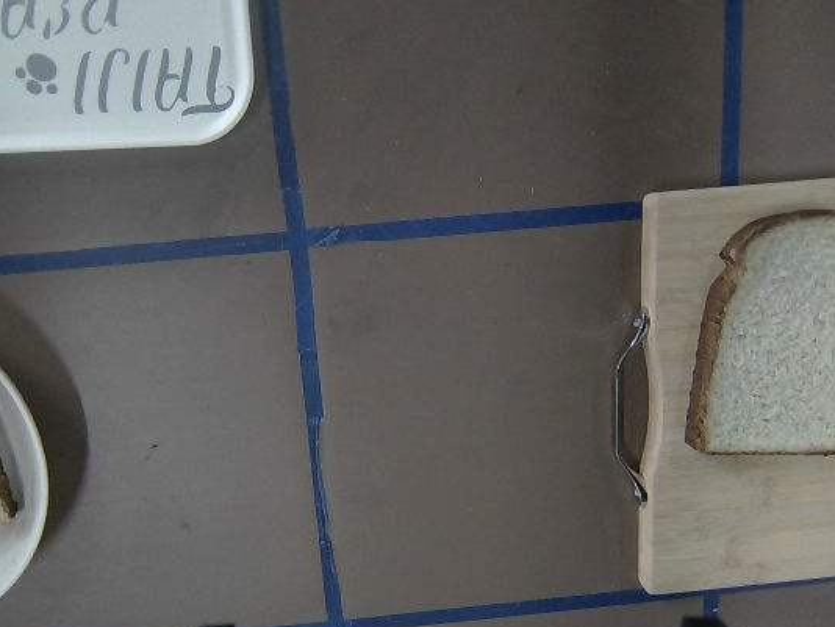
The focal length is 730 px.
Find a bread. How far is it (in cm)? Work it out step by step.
Location: (798, 327)
Endpoints: (780, 451), (814, 211)
Span in the image = sqrt((814 - 780)^2 + (451 - 211)^2) = 242 px
Actual span: about 13.1 cm
Depth = focal length * actual span / span in the image = 730 * 13.1 / 242 = 39.5 cm
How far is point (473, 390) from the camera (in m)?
0.42
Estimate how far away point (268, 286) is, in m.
0.40
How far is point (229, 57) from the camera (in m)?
0.36
